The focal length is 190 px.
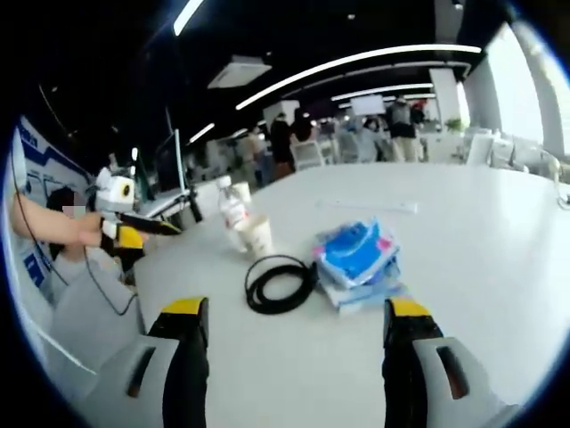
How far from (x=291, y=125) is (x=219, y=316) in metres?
3.441

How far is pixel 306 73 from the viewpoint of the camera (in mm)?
3222

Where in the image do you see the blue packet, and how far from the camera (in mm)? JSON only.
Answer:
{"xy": [358, 256], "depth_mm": 276}

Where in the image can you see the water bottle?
[232,208]

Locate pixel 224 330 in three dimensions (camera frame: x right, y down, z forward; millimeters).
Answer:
(-104, 167, 231)

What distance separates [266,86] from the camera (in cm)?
362.1

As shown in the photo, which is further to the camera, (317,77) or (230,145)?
(230,145)

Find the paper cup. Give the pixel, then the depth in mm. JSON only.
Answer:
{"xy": [256, 236], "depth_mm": 352}

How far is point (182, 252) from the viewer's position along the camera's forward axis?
0.509m

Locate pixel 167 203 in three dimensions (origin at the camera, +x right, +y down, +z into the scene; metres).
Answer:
(-0.452, -0.051, 0.563)

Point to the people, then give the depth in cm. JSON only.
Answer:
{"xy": [401, 125], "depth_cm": 200.9}

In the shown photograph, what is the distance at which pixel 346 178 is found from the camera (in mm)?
793

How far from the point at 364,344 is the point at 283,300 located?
0.440 ft

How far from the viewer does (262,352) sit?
19.0 cm

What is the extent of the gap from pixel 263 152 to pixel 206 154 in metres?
1.668

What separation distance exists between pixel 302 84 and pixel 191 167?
344.1 centimetres

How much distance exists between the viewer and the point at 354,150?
282.4 centimetres

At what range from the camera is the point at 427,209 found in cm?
39.1

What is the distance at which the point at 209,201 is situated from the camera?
6.687 feet

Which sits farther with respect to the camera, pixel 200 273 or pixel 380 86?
pixel 380 86
